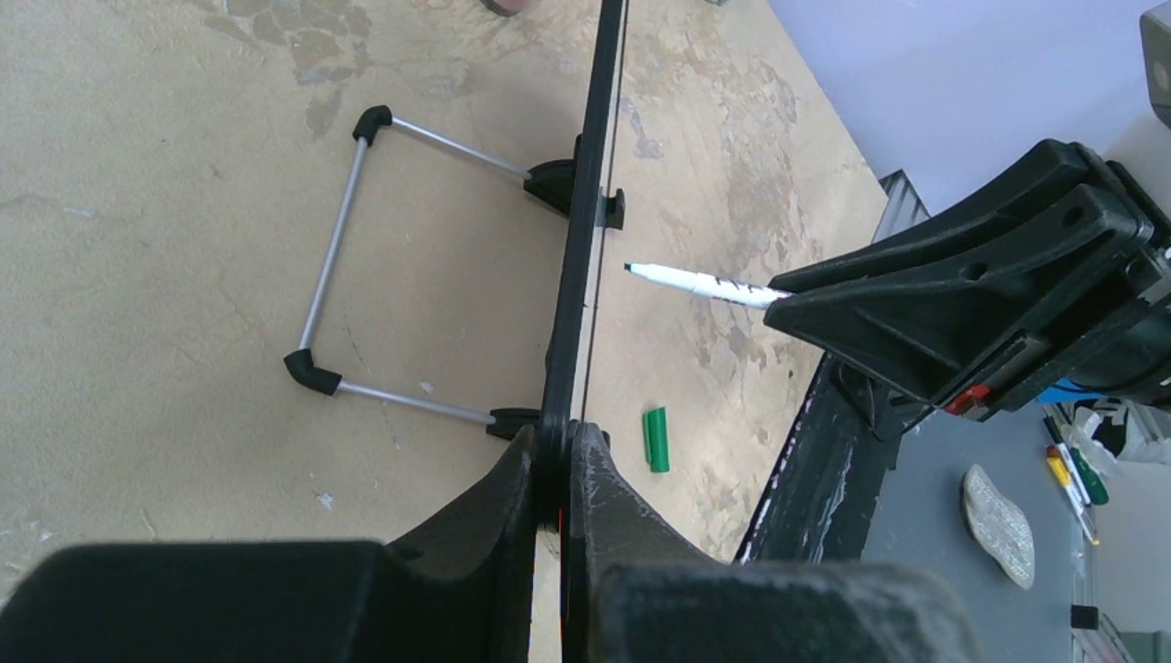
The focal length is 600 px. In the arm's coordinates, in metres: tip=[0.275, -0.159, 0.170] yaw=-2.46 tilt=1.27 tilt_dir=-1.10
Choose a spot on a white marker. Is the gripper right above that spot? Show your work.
White marker: pixel (742, 293)
Going straight down, the gripper lands at: (371, 496)
Offset right in the image ≈ 0.111 m
Offset up in the image ≈ 0.083 m
Image right, in the arm's axes = (cos(yaw), sin(yaw)) = (cos(-2.46), sin(-2.46)) = (-0.777, -0.630)
Image up, in the arm's axes = (-sin(yaw), cos(yaw)) = (0.630, -0.777)
Move = offset right · image right + offset up · image up = 0.111 · (-0.777, -0.630) + 0.083 · (0.630, -0.777) = (-0.034, -0.134) m
Goal = tip + move = (0.275, -0.159) + (-0.034, -0.134) = (0.241, -0.293) m
Length of the move = √((-0.034)² + (-0.134)²) = 0.138 m
Lined up (within 0.02 m)? 0.138 ≥ 0.02, so no
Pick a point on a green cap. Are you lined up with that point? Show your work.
Green cap: pixel (652, 417)
Going straight down, the gripper lands at: (371, 496)
Offset right in the image ≈ 0.171 m
Offset up in the image ≈ 0.062 m
Image right, in the arm's axes = (cos(yaw), sin(yaw)) = (cos(-2.46), sin(-2.46)) = (-0.777, -0.630)
Image up, in the arm's axes = (-sin(yaw), cos(yaw)) = (0.630, -0.777)
Move = offset right · image right + offset up · image up = 0.171 · (-0.777, -0.630) + 0.062 · (0.630, -0.777) = (-0.094, -0.156) m
Goal = tip + move = (0.275, -0.159) + (-0.094, -0.156) = (0.181, -0.315) m
Length of the move = √((-0.094)² + (-0.156)²) = 0.182 m
Lined up (within 0.02 m)? 0.182 ≥ 0.02, so no
